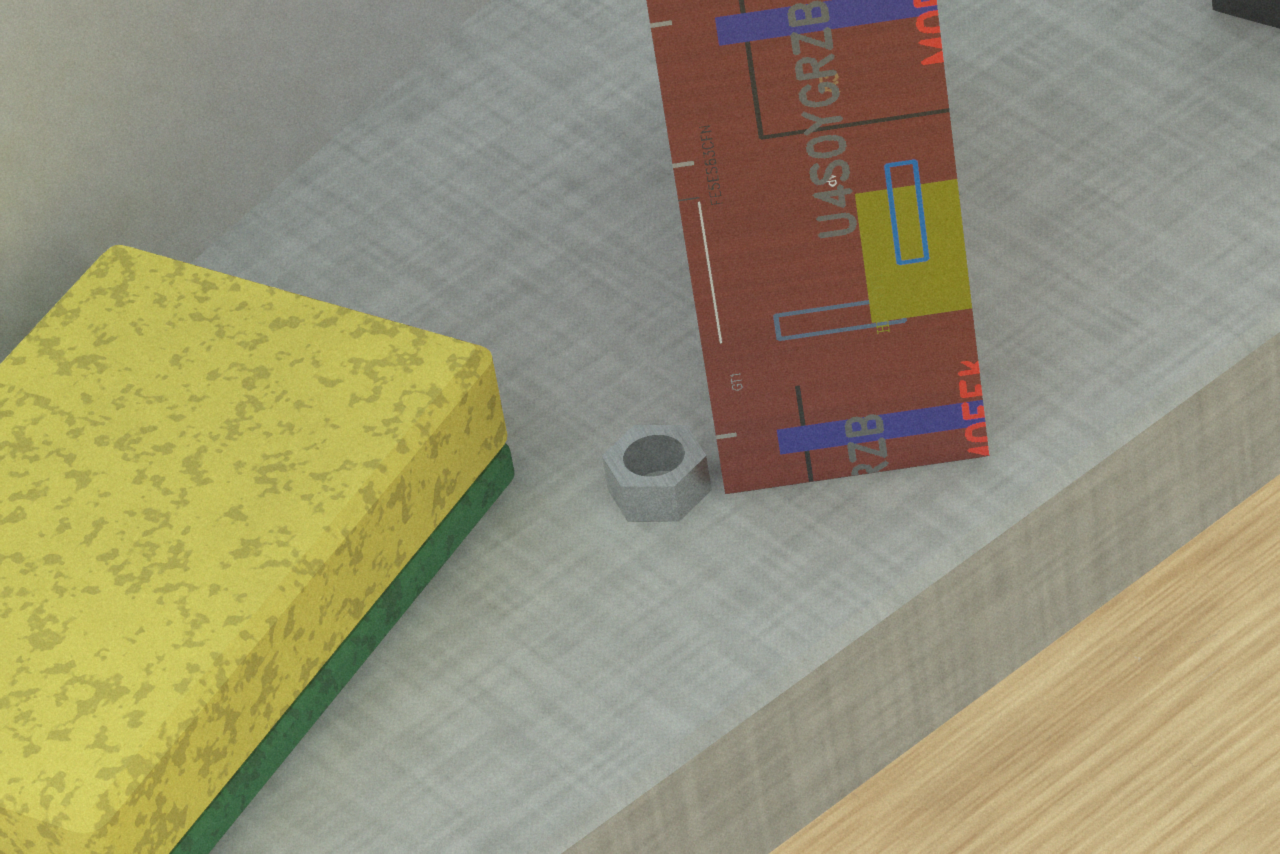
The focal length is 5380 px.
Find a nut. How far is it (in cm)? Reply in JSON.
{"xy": [651, 457], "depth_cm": 75.5}
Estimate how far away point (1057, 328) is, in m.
0.768
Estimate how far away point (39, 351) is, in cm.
75.5
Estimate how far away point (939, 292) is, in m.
0.729
